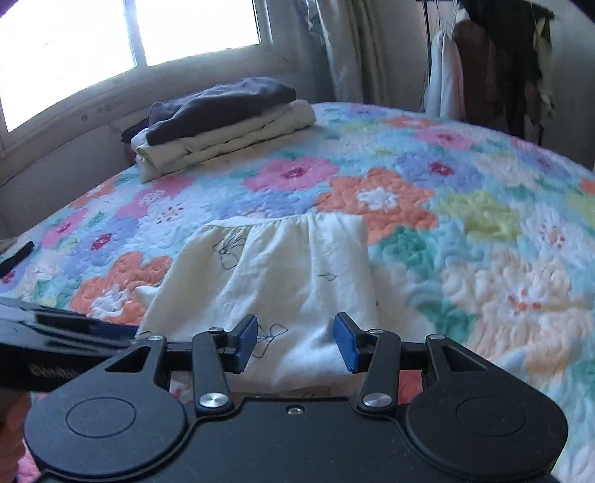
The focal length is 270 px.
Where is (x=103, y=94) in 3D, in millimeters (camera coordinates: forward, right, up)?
(805, -789, 678)

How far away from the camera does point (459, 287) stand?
0.216 metres

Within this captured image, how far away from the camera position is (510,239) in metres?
0.250

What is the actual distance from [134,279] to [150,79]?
3.593 ft

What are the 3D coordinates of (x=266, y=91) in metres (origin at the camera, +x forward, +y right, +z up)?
(0.589, -0.067, 0.402)

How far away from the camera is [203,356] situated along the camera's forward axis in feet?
0.247

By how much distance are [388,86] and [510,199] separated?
1.309 meters

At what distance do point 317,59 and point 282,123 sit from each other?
0.968 metres

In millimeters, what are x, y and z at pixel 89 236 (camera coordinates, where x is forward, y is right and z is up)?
(418, -381, 40)

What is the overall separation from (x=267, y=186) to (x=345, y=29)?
1.197 meters

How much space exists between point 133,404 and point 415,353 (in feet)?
0.270

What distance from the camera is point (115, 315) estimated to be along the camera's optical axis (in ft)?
0.811

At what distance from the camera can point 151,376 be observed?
6.1 centimetres

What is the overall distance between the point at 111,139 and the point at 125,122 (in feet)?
0.292

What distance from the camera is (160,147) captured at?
1.752 feet

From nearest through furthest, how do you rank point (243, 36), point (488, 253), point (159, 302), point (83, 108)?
1. point (159, 302)
2. point (488, 253)
3. point (83, 108)
4. point (243, 36)

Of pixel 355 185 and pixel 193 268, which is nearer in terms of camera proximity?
pixel 193 268

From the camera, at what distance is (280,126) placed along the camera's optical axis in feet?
2.123

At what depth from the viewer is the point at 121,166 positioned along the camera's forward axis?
97.1 cm

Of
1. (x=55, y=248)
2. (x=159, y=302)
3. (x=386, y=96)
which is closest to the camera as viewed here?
(x=159, y=302)

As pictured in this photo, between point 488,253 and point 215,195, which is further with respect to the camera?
point 215,195

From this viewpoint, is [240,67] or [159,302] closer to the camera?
[159,302]

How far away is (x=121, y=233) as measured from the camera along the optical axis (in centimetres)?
39.5
